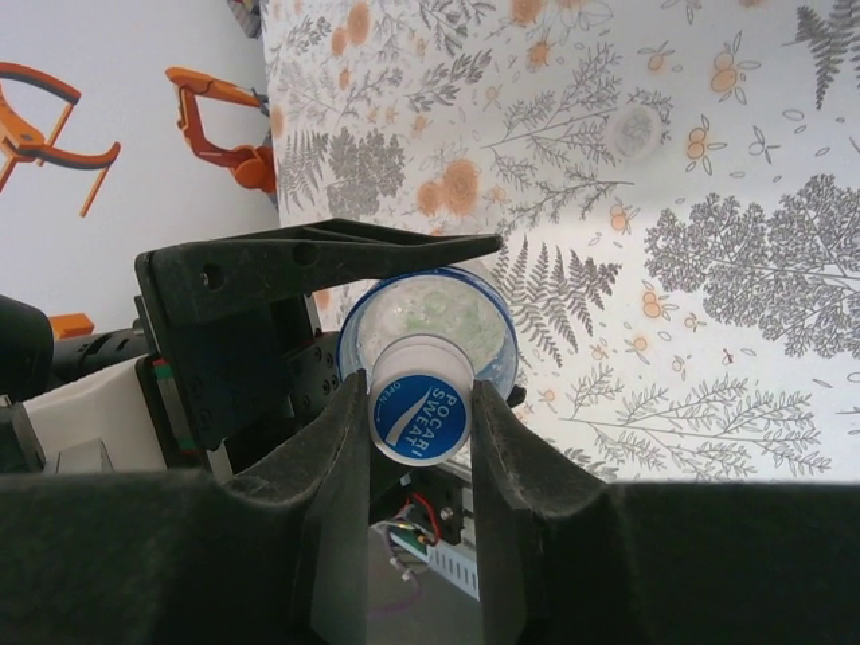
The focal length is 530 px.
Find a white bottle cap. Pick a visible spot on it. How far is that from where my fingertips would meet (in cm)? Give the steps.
Where the fingertips would meet: at (426, 388), depth ≈ 14.9 cm
White bottle cap: at (419, 409), depth ≈ 13.7 cm
Ahead = object depth − fingertip depth = 13.7 − 14.9 = -1.2 cm
Right of the fingertips ≈ -0.2 cm
Down from the fingertips ≈ 0.4 cm
Total distance = √(ahead² + right² + down²) = √((-1.2)² + (-0.2)² + 0.4²) = 1.3 cm
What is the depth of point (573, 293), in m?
0.38
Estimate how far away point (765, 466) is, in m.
0.29
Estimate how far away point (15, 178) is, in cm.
59.6
